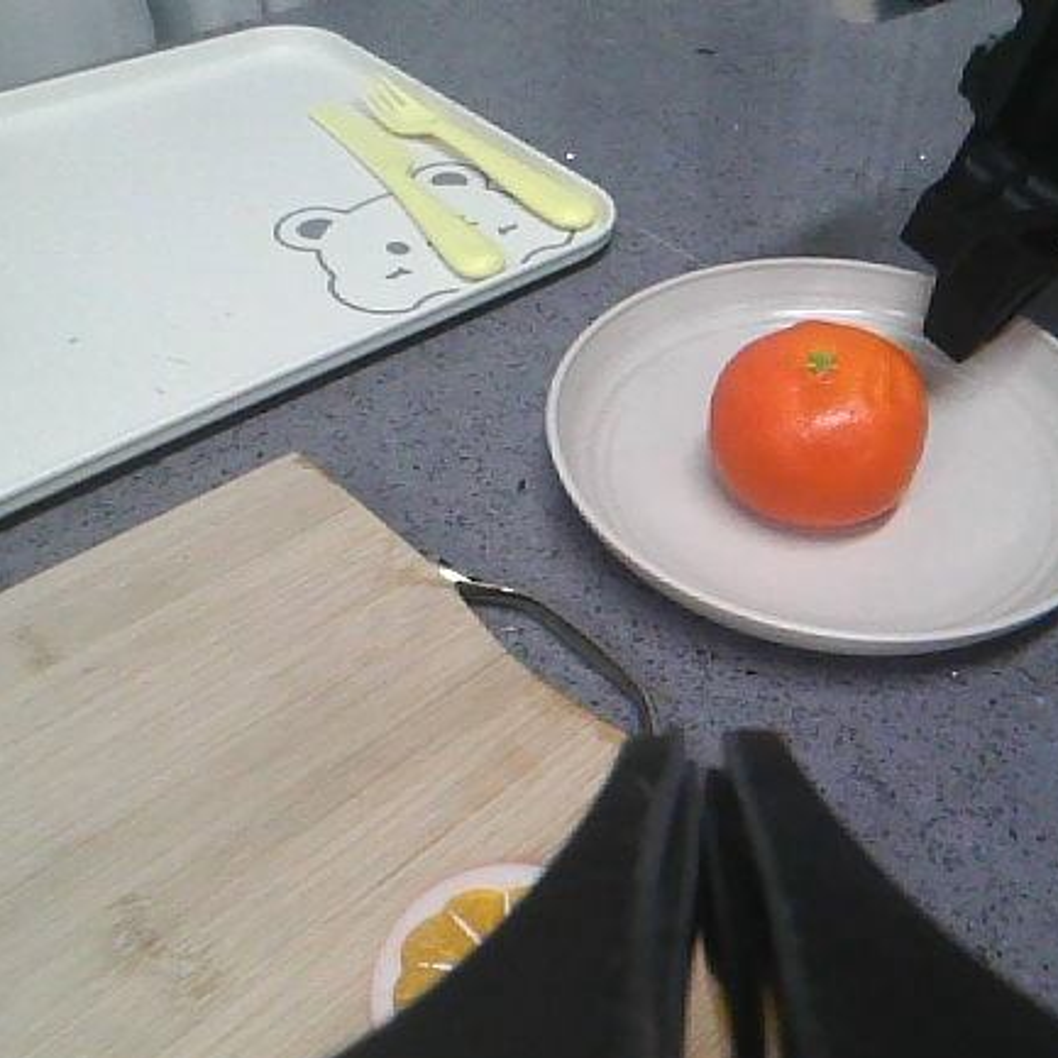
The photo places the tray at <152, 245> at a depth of 496 mm.
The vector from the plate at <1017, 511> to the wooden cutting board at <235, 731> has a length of 259 mm.
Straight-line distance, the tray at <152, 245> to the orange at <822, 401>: 302 mm.
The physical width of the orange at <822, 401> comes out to 70 mm.
